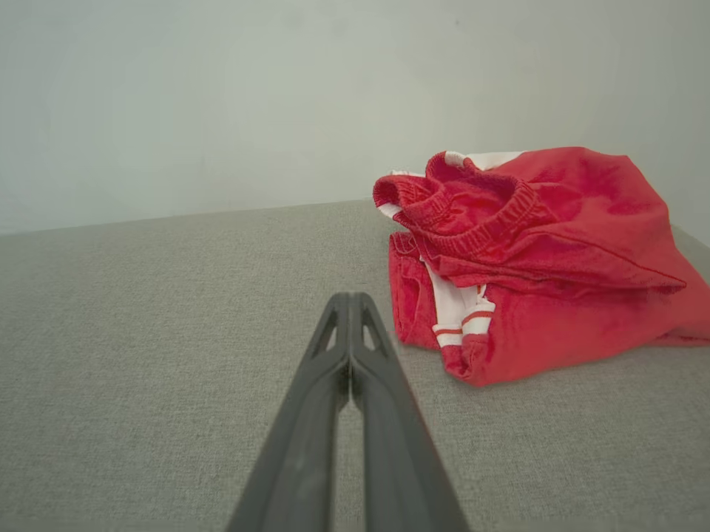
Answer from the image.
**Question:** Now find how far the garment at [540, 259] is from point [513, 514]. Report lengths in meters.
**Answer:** 0.140 m

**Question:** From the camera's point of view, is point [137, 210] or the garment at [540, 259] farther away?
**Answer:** point [137, 210]

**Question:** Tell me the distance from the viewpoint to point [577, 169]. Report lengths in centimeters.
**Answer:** 27.3 cm

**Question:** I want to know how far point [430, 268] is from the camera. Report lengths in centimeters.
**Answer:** 26.7 cm

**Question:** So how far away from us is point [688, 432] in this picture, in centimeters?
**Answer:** 17.3 cm

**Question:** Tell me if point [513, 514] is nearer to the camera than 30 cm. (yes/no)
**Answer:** yes

